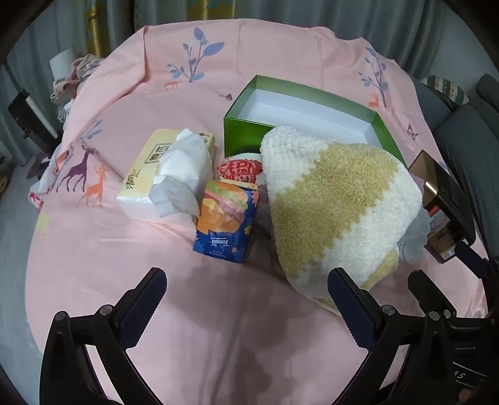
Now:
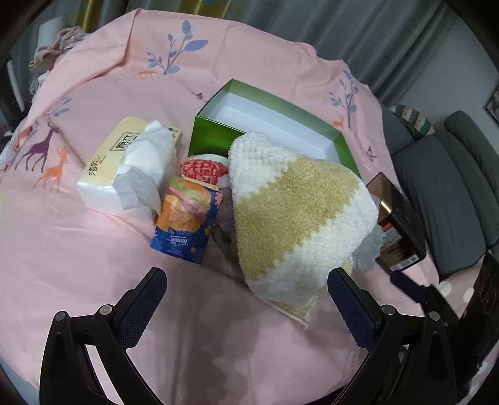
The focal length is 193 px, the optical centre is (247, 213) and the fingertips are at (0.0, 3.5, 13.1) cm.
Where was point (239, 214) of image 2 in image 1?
[275, 211]
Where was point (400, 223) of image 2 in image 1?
[447, 204]
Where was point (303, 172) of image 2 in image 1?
[336, 160]
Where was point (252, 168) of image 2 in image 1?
[284, 162]
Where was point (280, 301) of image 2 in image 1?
[324, 298]
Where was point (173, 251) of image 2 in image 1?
[215, 253]
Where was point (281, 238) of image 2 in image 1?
[320, 232]
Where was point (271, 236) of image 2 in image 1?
[309, 231]
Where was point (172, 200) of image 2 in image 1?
[209, 204]
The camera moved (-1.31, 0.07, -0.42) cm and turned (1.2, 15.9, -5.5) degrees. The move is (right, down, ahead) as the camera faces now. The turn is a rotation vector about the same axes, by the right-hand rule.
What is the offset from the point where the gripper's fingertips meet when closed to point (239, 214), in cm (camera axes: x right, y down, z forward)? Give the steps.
Same point in image 1: (275, 211)
Lens distortion: small
With the camera's turn undone = (275, 211) rotated by (-1.2, -15.9, 5.5) degrees = (221, 215)
Shift in x = 221 - 239 = -18 px
Pixels from centre = 221 - 247 = -26 px
Depth = (focal length * move right - pixels from centre * move ahead) / shift = (193 * (-1.31) - (-26) * (-0.42)) / (-18) = (-252.83 - 10.92) / (-18) = -263.75 / (-18) = 14.7 cm
Right of the camera = (x - centre x) * depth / focal length = (239 - 247) * 14.7 / 193 = -0.6 cm
Down from the camera = (y - centre y) * depth / focal length = (214 - 213) * 14.7 / 193 = 0.1 cm
Offset = (right, down, depth) - fingertips = (-0.6, 0.1, 14.7) - (0.0, 3.5, 13.1) = (-0.6, -3.4, 1.6) cm
Would closing now pinch that exact spot? no
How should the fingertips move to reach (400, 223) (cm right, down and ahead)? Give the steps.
Same point in image 1: (447, 204)
Lens distortion: too large to triangulate
Estimated depth ~ 22.1 cm
Right of the camera ~ 22.9 cm
Down from the camera ~ 1.5 cm
Offset = (right, down, depth) - fingertips = (22.9, 1.5, 22.1) - (0.0, 3.5, 13.1) = (22.9, -2.0, 9.0) cm
Would closing now pinch that exact spot? no
